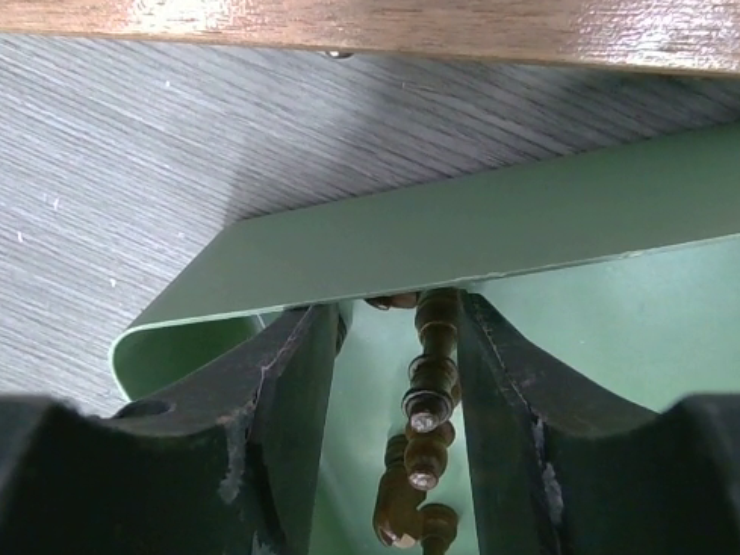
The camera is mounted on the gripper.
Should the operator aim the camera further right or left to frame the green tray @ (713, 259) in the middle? right
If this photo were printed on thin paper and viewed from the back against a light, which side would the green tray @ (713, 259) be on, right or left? left
